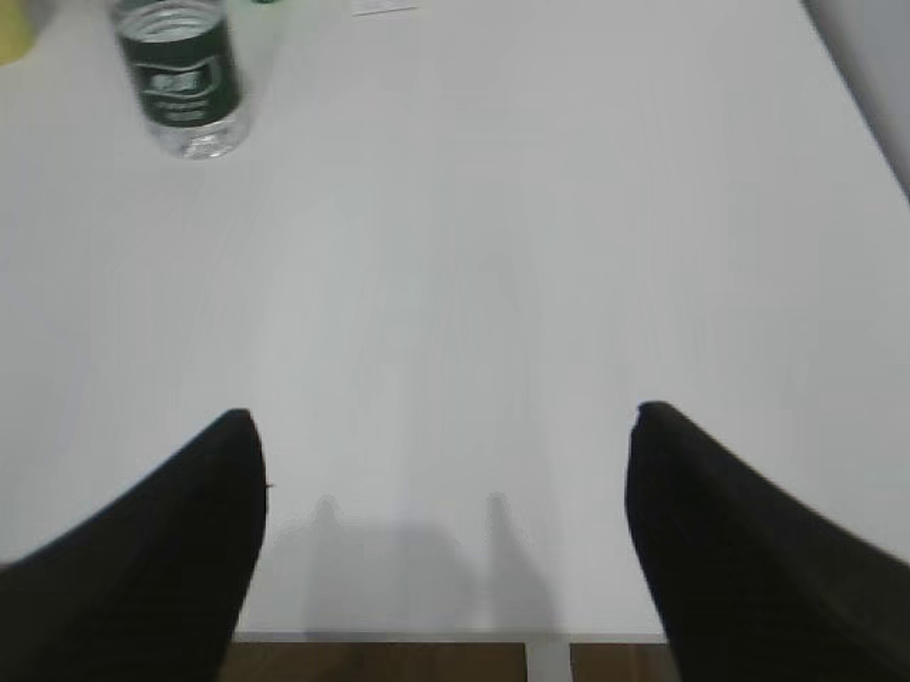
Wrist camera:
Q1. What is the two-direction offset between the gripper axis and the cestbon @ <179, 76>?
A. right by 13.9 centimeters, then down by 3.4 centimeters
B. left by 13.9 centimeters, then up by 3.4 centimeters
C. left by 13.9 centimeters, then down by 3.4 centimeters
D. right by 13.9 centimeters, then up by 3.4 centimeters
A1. B

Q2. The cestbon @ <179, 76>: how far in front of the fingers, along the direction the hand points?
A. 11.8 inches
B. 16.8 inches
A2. A

